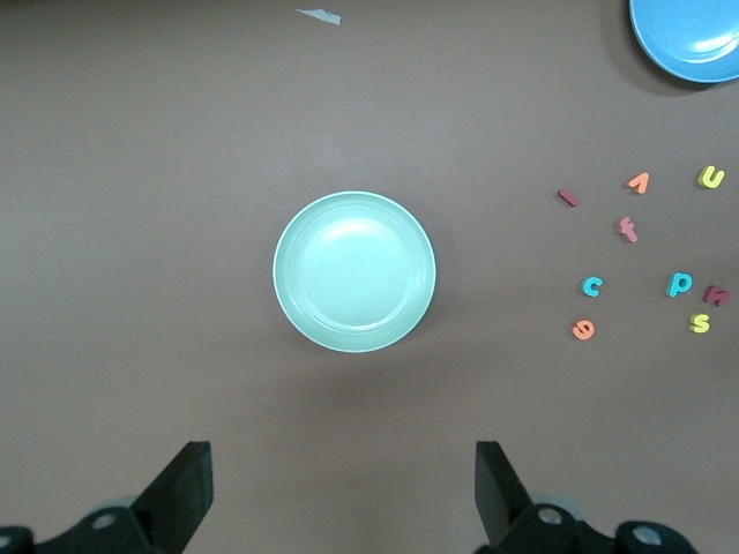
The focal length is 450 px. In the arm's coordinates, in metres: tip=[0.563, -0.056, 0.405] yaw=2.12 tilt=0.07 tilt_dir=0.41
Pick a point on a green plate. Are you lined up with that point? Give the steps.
Green plate: at (355, 266)
Where the gripper would land: (368, 280)
Offset right in the image ≈ -0.015 m
Offset up in the image ≈ 0.019 m
Image right, in the arm's axes = (cos(yaw), sin(yaw)) = (cos(2.12), sin(2.12)) = (-0.522, 0.853)
Image up, in the arm's axes = (-sin(yaw), cos(yaw)) = (-0.853, -0.522)
Move = offset right * image right + offset up * image up = -0.015 * (-0.522, 0.853) + 0.019 * (-0.853, -0.522) = (-0.008, -0.023) m
Target = tip + move = (0.563, -0.056) + (-0.008, -0.023) = (0.555, -0.079) m
Length of the move = sqrt((-0.008)^2 + (-0.023)^2) = 0.024 m
Lined up (within 0.02 m)? 0.024 >= 0.02, so no
